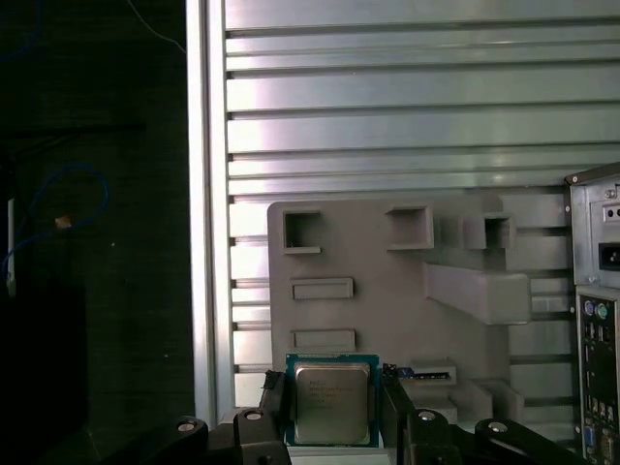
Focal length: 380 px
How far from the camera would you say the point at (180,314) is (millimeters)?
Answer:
1202
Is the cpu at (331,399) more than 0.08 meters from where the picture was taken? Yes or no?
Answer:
yes
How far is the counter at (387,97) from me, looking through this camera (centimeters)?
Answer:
36.2
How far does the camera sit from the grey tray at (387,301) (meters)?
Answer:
0.351
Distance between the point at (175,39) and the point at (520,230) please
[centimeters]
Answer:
125.0
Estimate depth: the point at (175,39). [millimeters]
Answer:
1230
